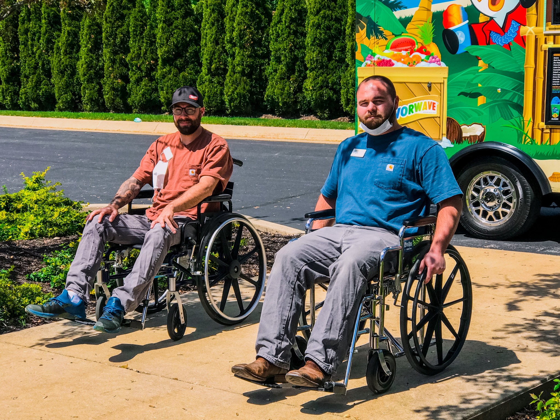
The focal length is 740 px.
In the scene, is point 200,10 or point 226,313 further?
point 200,10

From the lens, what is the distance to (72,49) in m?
25.7

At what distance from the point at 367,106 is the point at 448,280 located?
3.63 ft

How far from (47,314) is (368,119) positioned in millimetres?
2232

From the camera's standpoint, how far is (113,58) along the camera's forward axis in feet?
79.7

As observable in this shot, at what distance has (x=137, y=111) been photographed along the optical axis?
24266mm

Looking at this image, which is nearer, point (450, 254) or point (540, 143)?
point (450, 254)

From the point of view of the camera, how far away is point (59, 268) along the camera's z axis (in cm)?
612

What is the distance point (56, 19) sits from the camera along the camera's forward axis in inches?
1027

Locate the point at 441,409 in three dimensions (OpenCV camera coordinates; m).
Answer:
(0.78, 0.97, 3.61)

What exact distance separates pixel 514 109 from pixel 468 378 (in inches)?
155

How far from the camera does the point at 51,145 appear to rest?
55.2 feet

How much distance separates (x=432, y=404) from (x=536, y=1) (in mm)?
4659

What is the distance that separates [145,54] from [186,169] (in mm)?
19461

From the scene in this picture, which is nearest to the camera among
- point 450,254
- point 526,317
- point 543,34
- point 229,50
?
point 450,254

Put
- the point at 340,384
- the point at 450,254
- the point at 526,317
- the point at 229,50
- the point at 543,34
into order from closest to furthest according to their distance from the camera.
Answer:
the point at 340,384, the point at 450,254, the point at 526,317, the point at 543,34, the point at 229,50

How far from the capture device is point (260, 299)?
5.73 meters

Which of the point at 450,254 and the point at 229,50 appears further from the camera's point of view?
the point at 229,50

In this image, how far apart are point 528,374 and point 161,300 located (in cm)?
237

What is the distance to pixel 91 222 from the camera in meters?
4.86

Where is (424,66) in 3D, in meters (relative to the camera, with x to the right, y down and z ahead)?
(1.48, -1.47, 7.61)

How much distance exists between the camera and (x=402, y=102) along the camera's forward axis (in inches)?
306

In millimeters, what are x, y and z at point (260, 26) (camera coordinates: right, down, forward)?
(-567, -5489, 22203)
